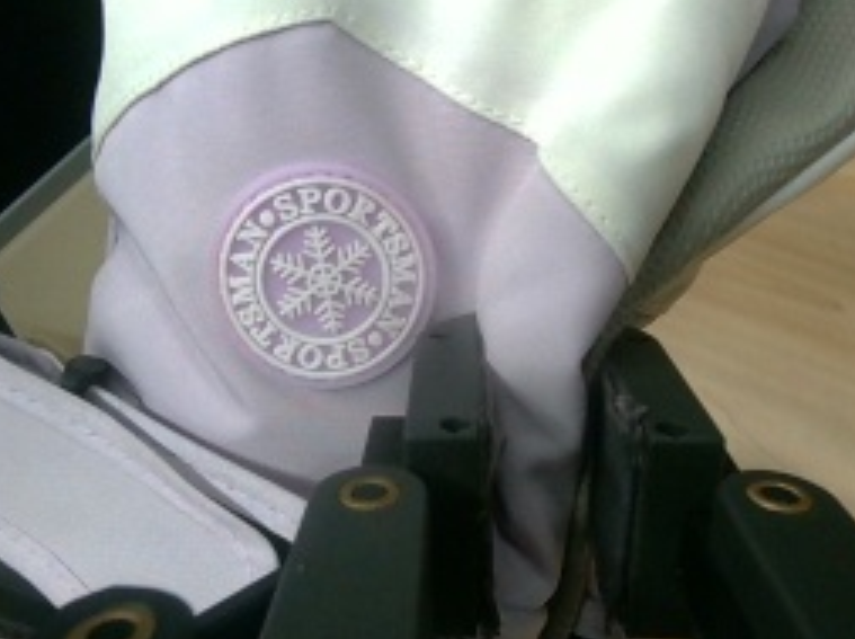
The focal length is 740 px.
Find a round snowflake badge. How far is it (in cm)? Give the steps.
Position in the image: (326, 292)
Edges: (221, 278), (430, 278)
Size in pixels = 430 - 221 = 209 px
Physical size ~ 2.5 cm
Distance = focal length * physical size / size in pixels = 740 * 2.5 / 209 = 8.9 cm
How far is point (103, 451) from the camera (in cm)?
10.9
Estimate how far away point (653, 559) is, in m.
0.08
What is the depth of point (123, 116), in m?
0.09
